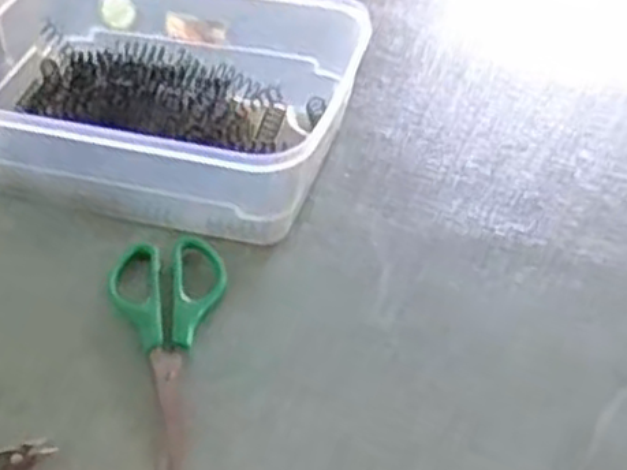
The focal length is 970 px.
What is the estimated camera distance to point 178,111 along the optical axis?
61.4 centimetres

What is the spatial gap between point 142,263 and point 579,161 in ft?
0.855

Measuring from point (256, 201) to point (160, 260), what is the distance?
2.47 inches

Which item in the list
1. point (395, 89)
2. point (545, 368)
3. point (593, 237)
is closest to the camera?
point (545, 368)

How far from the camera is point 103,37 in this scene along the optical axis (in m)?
0.645

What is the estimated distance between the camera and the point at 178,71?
634mm

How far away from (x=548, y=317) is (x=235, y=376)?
0.518ft

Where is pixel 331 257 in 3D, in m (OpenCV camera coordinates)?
(0.008, 0.013, 0.525)

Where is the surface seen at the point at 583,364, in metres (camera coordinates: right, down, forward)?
(0.126, 0.061, 0.470)

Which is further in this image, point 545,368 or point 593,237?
point 593,237

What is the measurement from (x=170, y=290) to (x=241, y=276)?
0.039 meters

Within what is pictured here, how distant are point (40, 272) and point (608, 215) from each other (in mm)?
314

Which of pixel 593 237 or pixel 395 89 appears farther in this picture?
pixel 395 89

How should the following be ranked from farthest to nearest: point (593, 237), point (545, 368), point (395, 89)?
point (395, 89), point (593, 237), point (545, 368)

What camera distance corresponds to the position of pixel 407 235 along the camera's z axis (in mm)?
539

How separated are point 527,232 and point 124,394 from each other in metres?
0.235

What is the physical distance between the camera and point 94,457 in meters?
0.431

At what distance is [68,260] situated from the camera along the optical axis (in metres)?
0.536

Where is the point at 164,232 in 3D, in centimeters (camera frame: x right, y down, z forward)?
(-8.6, -0.1, 54.6)

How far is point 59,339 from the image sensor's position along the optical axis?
0.486 m

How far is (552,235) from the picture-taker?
539mm

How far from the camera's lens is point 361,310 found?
0.496 metres
